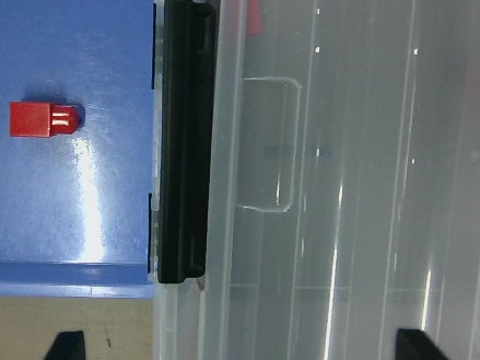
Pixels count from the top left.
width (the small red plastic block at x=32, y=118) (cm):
3.0
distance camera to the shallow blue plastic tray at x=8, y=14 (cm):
47.1
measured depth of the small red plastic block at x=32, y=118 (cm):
44.9
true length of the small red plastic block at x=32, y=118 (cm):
5.9
